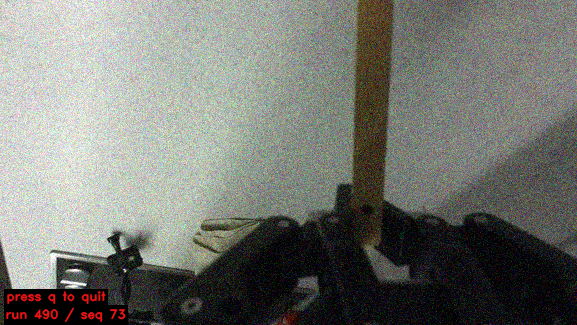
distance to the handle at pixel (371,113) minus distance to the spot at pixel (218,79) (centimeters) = -21.3
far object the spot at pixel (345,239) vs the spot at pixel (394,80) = spot at pixel (394,80)
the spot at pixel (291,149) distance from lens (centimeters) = 40.6
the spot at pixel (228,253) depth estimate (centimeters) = 10.5
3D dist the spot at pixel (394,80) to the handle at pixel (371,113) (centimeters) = 24.5
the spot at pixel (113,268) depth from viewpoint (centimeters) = 51.5
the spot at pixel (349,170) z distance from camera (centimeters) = 44.0
